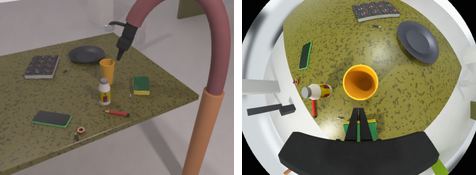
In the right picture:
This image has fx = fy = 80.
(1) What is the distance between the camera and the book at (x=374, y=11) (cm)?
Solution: 21.9 cm from the camera.
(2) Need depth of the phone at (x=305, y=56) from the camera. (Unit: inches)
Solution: 11.7 in.
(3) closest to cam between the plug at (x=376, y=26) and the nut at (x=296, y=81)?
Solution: The plug is the nearer one.
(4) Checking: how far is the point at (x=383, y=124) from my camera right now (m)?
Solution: Roughly 0.243 m from the viewpoint.
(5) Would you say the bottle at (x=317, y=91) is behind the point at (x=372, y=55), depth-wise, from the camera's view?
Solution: No
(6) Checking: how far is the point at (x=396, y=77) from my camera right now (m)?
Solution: About 0.235 m from the camera.
